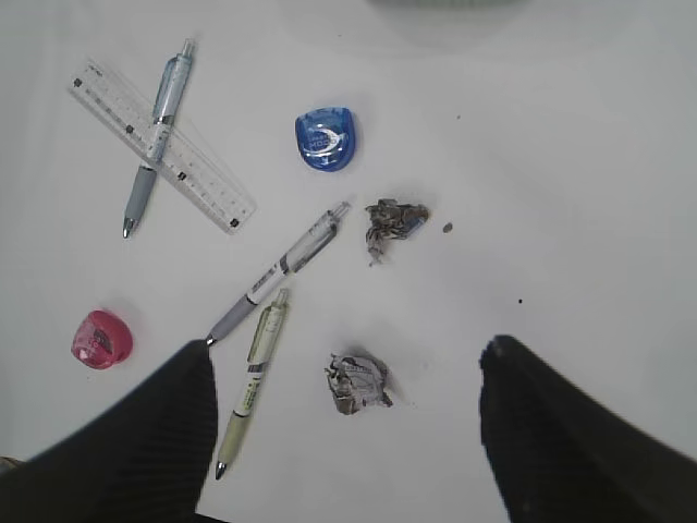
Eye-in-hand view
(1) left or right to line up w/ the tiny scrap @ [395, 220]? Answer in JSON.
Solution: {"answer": "right"}
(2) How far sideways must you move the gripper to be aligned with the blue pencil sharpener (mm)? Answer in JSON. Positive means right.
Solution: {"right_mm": -9}
